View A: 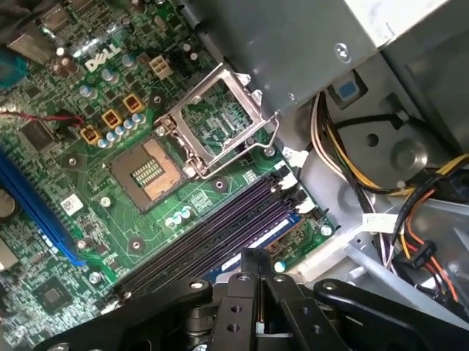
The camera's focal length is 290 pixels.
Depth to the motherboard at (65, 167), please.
20.7 cm
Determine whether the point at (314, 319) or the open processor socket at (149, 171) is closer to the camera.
the point at (314, 319)
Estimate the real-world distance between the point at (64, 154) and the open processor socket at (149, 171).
6.2 cm
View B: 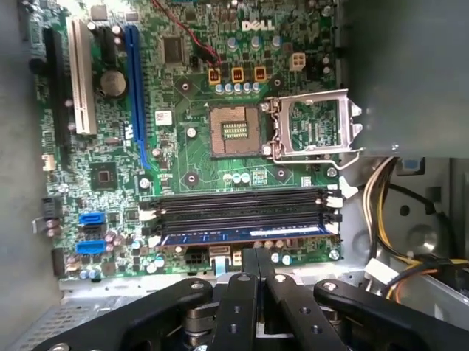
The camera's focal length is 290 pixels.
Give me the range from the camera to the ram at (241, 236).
23.0 cm
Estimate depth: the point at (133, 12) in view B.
23.2 cm
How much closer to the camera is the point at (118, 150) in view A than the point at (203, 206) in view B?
3.3 cm
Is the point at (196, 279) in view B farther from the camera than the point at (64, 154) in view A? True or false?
false
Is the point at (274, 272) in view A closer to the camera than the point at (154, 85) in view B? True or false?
true
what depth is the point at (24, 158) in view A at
20.6 cm
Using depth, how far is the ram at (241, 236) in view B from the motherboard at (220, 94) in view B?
11.6 cm
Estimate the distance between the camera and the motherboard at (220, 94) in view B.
23.9 cm
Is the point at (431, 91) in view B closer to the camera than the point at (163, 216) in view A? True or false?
true
